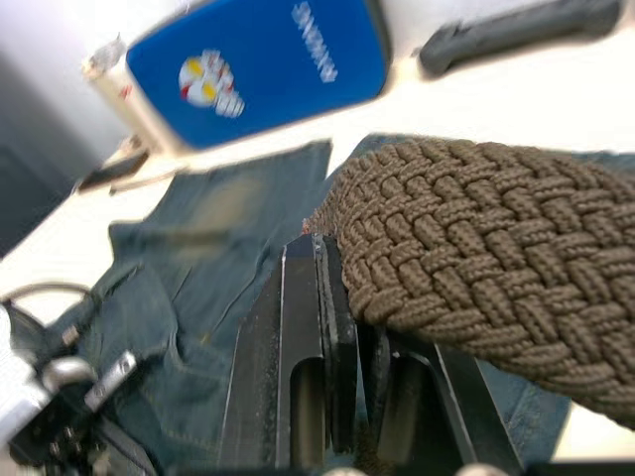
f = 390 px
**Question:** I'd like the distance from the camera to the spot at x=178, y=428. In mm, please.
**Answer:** 291 millimetres.

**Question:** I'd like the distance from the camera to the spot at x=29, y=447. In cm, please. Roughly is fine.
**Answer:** 22 centimetres.

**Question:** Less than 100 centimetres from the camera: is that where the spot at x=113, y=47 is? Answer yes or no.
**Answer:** Yes.

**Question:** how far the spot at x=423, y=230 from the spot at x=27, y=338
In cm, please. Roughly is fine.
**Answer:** 30 centimetres.

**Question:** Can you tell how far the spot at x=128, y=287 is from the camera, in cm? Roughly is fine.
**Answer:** 47 centimetres.

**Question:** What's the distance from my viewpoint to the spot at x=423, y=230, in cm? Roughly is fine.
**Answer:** 6 centimetres.

